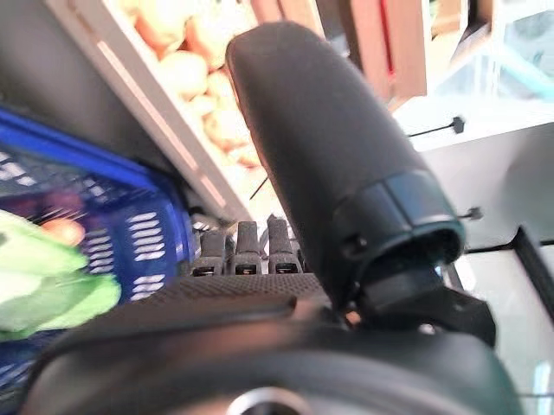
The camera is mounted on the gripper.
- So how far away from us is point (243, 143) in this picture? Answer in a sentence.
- I'd estimate 17.5 in.
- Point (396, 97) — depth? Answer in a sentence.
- Its depth is about 22.0 in.
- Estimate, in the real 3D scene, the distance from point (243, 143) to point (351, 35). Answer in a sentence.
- I get 12.5 in.
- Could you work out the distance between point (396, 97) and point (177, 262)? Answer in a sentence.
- The distance is about 21.6 in.
